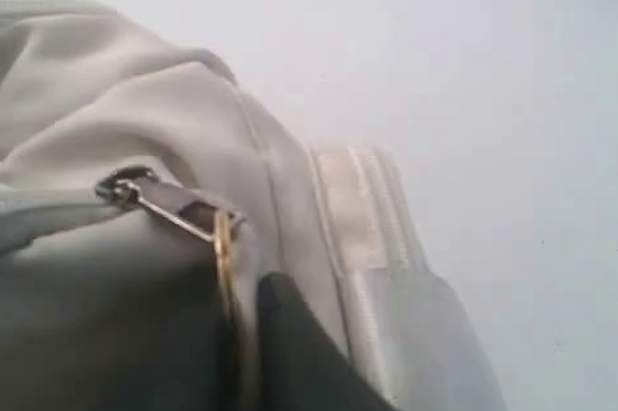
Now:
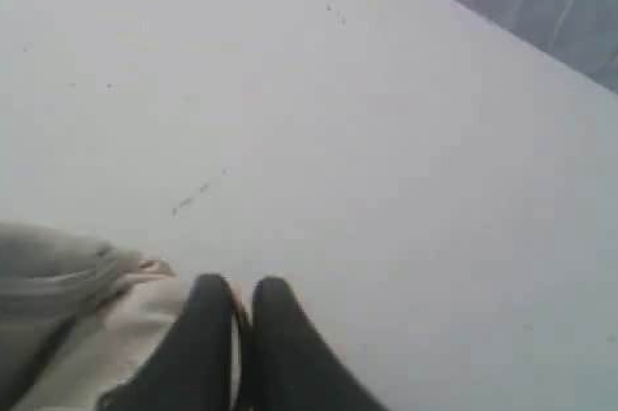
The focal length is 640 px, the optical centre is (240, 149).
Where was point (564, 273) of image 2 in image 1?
[596, 168]
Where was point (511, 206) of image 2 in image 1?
[542, 97]
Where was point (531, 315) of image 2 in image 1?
[563, 210]
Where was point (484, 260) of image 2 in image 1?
[514, 155]
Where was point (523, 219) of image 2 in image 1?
[554, 111]
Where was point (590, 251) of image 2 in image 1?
out of view
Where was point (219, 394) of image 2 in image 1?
on the gripper
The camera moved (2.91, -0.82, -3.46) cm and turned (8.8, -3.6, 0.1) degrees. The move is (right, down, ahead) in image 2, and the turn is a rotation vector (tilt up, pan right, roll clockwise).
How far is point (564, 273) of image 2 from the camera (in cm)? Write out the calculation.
Match in image 1: (596, 168)
Lens distortion: small
Without the rotation = (596, 168) rotated by (-8.8, 3.6, -0.1) degrees = (657, 270)
Disparity in x = 657 − 564 = 93 px
Pixels from centre = 657 − 240 = 417 px
Depth = (focal length × move right − pixels from centre × move ahead) / disparity = (640 × 2.91 − 417 × (-3.46)) / 93 = (1862.4 − (-1442.82)) / 93 = 3305.22 / 93 = 35.5 cm
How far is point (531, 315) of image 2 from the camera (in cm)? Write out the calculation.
Match in image 1: (563, 210)
Lens distortion: small
Without the rotation = (563, 210) rotated by (-8.8, 3.6, -0.1) degrees = (625, 315)
Disparity in x = 625 − 531 = 94 px
Pixels from centre = 625 − 240 = 385 px
Depth = (focal length × move right − pixels from centre × move ahead) / disparity = (640 × 2.91 − 385 × (-3.46)) / 94 = (1862.4 − (-1332.1)) / 94 = 3194.5 / 94 = 34.0 cm
